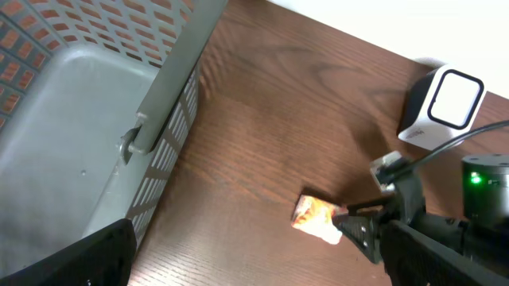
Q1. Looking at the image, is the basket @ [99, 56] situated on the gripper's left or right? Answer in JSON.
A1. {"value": "left"}

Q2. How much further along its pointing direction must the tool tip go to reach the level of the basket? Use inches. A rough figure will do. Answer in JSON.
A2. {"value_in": 14}

